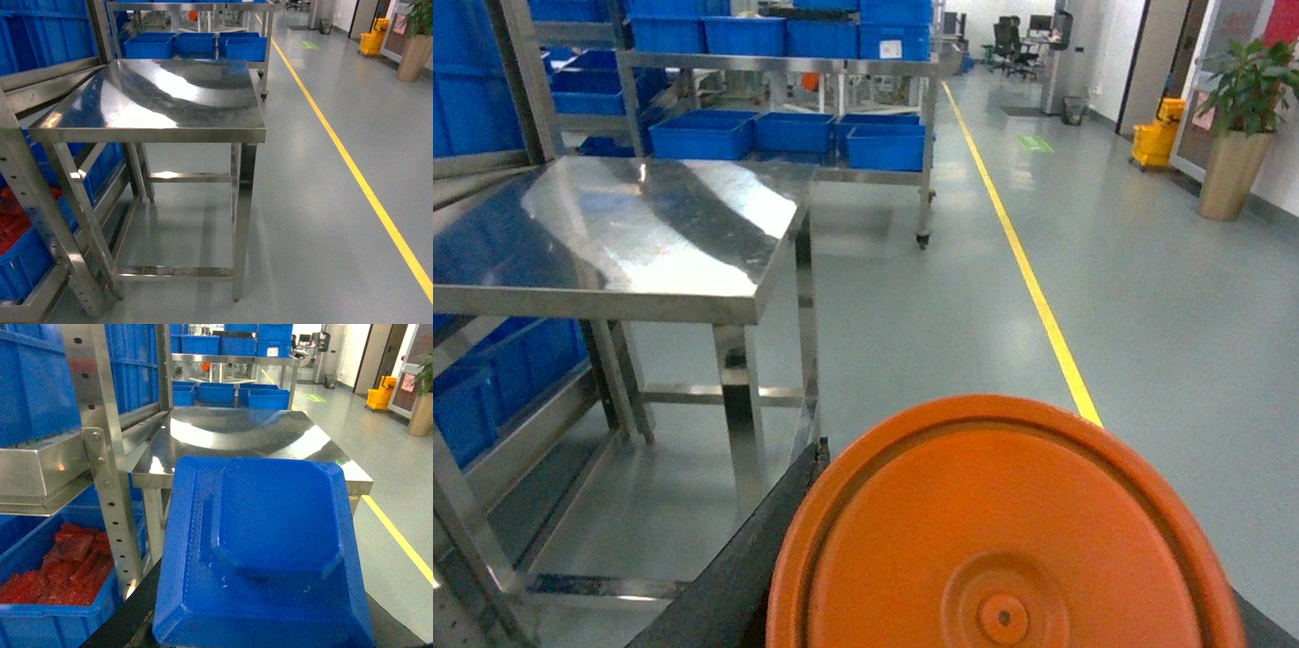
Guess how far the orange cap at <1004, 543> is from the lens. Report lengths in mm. About 64 mm.
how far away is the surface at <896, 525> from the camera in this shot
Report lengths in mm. The depth is 66 mm.
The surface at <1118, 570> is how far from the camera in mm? Maybe 62 mm.
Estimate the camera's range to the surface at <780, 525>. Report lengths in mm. Roughly 71 mm from the viewpoint.
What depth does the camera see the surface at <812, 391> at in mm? Roughly 1415 mm.
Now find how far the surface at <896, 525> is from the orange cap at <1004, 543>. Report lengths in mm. 13 mm or so.
